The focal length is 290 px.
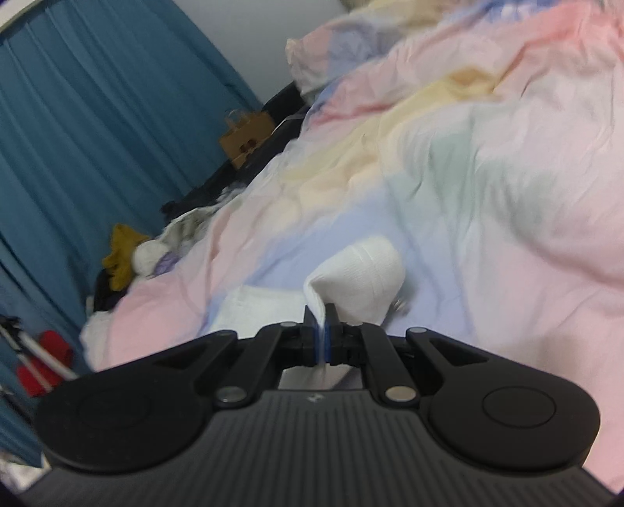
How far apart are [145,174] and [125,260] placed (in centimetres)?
62.1

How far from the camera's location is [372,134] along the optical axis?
32.8cm

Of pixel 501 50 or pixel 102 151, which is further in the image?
pixel 102 151

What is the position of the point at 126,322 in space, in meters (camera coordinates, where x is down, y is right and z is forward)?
(0.131, -0.326, 0.401)

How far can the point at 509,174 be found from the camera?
17.1 cm

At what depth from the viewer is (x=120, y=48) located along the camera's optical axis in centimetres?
110.8

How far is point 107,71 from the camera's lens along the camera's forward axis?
1.095 meters

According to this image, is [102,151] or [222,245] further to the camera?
[102,151]

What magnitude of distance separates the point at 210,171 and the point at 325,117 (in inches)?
44.58

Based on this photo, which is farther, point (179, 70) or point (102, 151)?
point (179, 70)

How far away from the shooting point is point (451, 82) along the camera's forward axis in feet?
1.024

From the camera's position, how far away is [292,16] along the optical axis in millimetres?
1082

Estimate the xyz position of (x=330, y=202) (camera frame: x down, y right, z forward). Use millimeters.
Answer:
(-48, 14, 325)

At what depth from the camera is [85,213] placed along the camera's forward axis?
1.130 m

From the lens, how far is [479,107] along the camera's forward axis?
0.824ft

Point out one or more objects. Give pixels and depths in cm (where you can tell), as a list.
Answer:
- white cloth (257, 308): 26.0 cm
- brown paper bag (245, 137): 137.1 cm
- blue curtain (97, 137): 113.5 cm
- white garment (360, 273)
- yellow cloth (122, 257): 94.4 cm

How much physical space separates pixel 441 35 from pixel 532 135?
12.33 inches

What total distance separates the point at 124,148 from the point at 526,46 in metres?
1.678
